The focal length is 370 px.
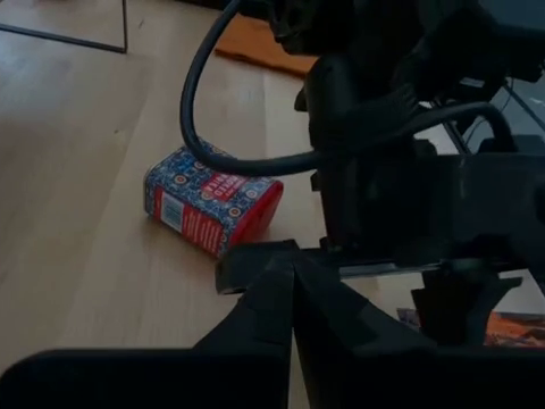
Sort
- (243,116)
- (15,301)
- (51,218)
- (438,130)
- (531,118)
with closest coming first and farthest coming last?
(15,301)
(51,218)
(243,116)
(438,130)
(531,118)

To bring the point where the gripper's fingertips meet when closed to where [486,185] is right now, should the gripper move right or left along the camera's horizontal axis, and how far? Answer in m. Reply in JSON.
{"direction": "right", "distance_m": 0.075}

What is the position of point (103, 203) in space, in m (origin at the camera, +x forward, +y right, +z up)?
(0.276, -0.130, 0.000)

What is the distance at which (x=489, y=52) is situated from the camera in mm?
144

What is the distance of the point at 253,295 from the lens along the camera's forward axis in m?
0.08

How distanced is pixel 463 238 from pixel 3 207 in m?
0.29

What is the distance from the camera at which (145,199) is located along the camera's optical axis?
0.871ft

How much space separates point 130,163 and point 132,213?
0.188ft

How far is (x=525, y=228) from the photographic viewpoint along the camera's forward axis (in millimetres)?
151

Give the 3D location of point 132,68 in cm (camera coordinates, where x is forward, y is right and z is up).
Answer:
(41.2, -16.0, 15.5)

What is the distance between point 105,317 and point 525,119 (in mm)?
2846

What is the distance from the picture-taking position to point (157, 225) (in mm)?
275

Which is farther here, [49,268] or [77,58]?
[77,58]

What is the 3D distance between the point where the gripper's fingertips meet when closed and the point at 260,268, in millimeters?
48

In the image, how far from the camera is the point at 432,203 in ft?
0.49

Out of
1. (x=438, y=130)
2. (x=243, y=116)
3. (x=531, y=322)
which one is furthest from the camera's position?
(x=438, y=130)

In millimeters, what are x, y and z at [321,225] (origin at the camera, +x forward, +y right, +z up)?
(320, 42, -18)

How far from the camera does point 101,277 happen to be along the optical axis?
0.773 ft

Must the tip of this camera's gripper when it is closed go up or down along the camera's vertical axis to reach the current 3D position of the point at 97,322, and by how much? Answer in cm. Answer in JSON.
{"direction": "down", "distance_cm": 5.1}

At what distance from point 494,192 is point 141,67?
39.4 centimetres

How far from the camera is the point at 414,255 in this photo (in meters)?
0.16

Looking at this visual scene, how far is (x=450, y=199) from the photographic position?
0.14m

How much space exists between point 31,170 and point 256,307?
0.936 feet

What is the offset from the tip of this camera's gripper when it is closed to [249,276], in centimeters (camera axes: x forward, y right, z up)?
(4.5, -1.6, -1.0)

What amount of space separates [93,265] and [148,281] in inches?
1.50

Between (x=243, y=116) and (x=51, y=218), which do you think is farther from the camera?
(x=243, y=116)

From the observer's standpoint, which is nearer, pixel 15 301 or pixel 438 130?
pixel 15 301
